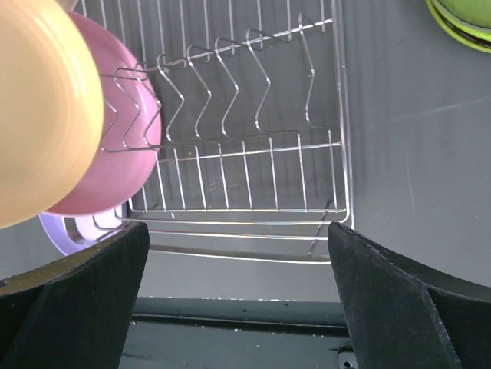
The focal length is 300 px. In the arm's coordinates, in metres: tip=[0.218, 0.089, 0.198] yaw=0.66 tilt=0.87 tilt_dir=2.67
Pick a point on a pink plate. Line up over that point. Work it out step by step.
Pink plate: pixel (115, 177)
Going straight down, the gripper lands at: (319, 188)
Error right in the image ≈ -0.209 m
Error up in the image ≈ 0.008 m
Image right, in the arm's axes = (cos(yaw), sin(yaw)) = (cos(0.66), sin(0.66)) = (0.790, 0.613)
Image up, in the arm's axes = (-sin(yaw), cos(yaw)) = (-0.613, 0.790)
Move = error right * image right + error up * image up = -0.209 * (0.790, 0.613) + 0.008 * (-0.613, 0.790) = (-0.170, -0.122) m
Target = tip + move = (0.218, 0.089) + (-0.170, -0.122) = (0.048, -0.033) m
Length of the move = sqrt((-0.170)^2 + (-0.122)^2) = 0.209 m
Lined up already (within 0.02 m)? 0.209 >= 0.02, so no
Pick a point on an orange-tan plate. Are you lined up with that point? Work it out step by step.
Orange-tan plate: pixel (51, 104)
Going straight down, the gripper lands at: (319, 188)
Error right in the image ≈ -0.200 m
Error up in the image ≈ 0.077 m
Image right, in the arm's axes = (cos(yaw), sin(yaw)) = (cos(0.66), sin(0.66)) = (0.790, 0.613)
Image up, in the arm's axes = (-sin(yaw), cos(yaw)) = (-0.613, 0.790)
Move = error right * image right + error up * image up = -0.200 * (0.790, 0.613) + 0.077 * (-0.613, 0.790) = (-0.205, -0.062) m
Target = tip + move = (0.218, 0.089) + (-0.205, -0.062) = (0.013, 0.027) m
Length of the move = sqrt((-0.205)^2 + (-0.062)^2) = 0.214 m
Lined up (within 0.02 m)? 0.214 >= 0.02, so no
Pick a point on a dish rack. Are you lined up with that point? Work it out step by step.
Dish rack: pixel (249, 182)
Going straight down, the gripper lands at: (319, 188)
Error right in the image ≈ -0.081 m
Error up in the image ≈ 0.002 m
Image right, in the arm's axes = (cos(yaw), sin(yaw)) = (cos(0.66), sin(0.66)) = (0.790, 0.613)
Image up, in the arm's axes = (-sin(yaw), cos(yaw)) = (-0.613, 0.790)
Move = error right * image right + error up * image up = -0.081 * (0.790, 0.613) + 0.002 * (-0.613, 0.790) = (-0.065, -0.048) m
Target = tip + move = (0.218, 0.089) + (-0.065, -0.048) = (0.153, 0.041) m
Length of the move = sqrt((-0.065)^2 + (-0.048)^2) = 0.081 m
Lined up (within 0.02 m)? 0.081 >= 0.02, so no
